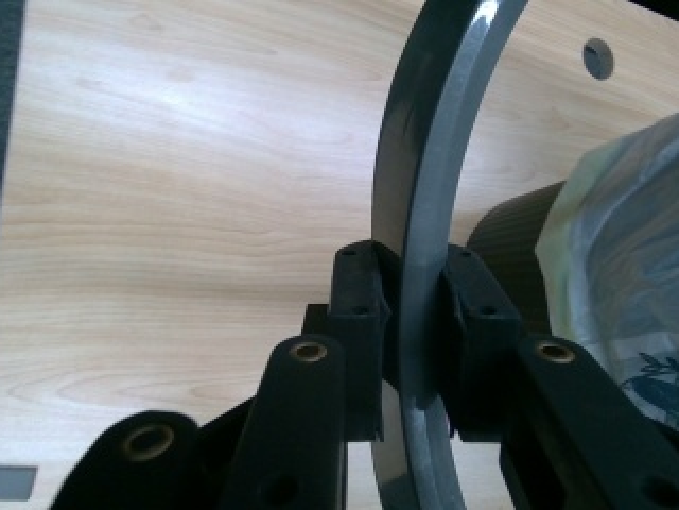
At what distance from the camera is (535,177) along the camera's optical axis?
0.482 metres

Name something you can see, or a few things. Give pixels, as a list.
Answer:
- ring [427, 213]

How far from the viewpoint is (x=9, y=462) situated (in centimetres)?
32.0

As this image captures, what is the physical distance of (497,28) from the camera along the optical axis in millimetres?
80

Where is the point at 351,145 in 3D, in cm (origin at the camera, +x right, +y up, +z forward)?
(1.1, 9.8, 41.5)

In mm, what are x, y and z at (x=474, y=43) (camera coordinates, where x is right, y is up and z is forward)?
(23, 37, 79)

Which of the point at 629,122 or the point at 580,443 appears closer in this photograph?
the point at 580,443

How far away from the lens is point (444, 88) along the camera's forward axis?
0.264 ft

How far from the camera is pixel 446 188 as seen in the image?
87mm

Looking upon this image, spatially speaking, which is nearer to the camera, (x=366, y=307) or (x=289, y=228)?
(x=366, y=307)

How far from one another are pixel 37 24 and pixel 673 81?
682 millimetres

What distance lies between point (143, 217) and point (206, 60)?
5.42 inches

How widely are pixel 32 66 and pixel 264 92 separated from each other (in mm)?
166

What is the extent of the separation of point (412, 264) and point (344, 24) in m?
0.394

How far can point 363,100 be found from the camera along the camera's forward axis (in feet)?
1.385

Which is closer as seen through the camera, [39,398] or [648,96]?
[39,398]

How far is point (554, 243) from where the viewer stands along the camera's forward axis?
289 mm

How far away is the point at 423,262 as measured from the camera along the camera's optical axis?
0.089m
